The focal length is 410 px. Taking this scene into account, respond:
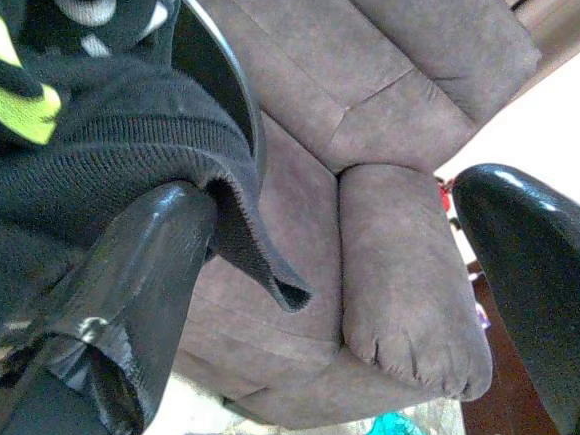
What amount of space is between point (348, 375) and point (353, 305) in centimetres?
13.2

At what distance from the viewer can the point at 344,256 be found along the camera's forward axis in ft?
2.617

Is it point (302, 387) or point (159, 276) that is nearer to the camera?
point (159, 276)

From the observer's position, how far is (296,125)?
92.1cm

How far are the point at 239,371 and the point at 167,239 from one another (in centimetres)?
69.8

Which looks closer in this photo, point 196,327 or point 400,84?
point 196,327

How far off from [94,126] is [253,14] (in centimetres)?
81.6

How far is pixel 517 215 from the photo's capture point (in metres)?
0.082

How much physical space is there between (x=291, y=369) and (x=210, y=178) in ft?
2.169

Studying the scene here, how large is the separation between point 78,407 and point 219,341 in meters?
0.622

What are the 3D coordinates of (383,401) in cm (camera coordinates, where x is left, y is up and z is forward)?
(-18.1, -35.5, 77.7)

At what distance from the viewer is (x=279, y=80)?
865 millimetres

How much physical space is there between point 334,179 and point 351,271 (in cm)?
29.7

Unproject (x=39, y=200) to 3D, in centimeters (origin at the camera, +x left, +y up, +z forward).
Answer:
(6.1, 0.4, 9.6)

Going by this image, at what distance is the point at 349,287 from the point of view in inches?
28.90

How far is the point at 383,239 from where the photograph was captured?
2.608 feet

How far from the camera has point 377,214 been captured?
85.0cm

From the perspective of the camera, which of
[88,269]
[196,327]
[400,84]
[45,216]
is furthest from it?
[400,84]

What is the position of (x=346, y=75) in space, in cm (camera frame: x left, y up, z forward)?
(-12.5, 31.4, 88.6)

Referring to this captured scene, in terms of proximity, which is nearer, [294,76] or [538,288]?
[538,288]

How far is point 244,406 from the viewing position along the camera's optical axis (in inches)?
34.98

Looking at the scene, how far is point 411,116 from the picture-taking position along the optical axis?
3.114 ft

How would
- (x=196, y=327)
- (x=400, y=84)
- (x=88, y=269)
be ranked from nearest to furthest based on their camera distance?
(x=88, y=269)
(x=196, y=327)
(x=400, y=84)
